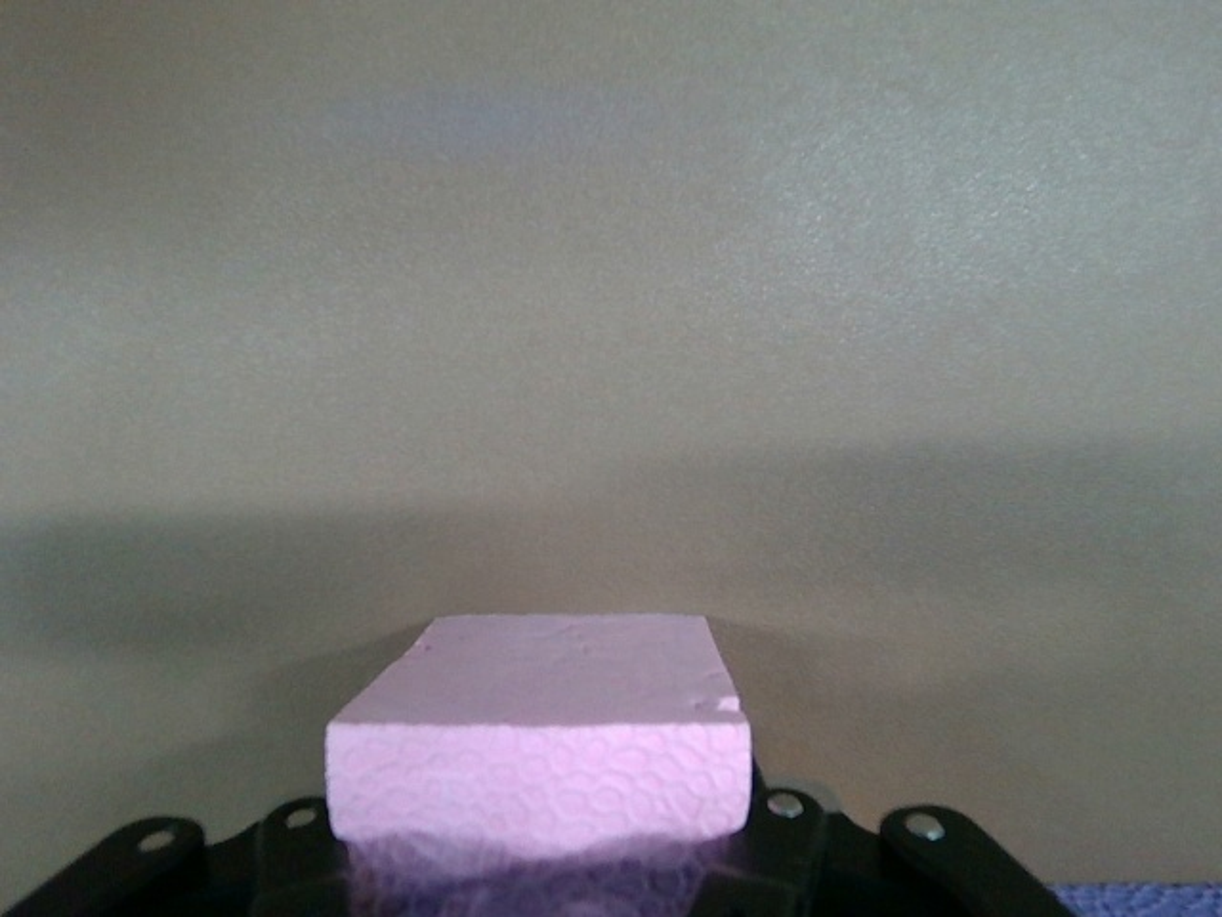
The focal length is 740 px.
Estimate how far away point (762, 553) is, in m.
0.167
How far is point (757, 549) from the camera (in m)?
0.166
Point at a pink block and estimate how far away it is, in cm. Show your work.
Location: (537, 736)
Endpoints: (327, 737), (749, 737)
Size in pixels = 749 - 327 = 422 px
Real size ≈ 6.0 cm
Depth = focal length * real size / size in pixels = 740 * 6.0 / 422 = 10.5 cm
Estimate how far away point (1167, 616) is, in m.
0.171
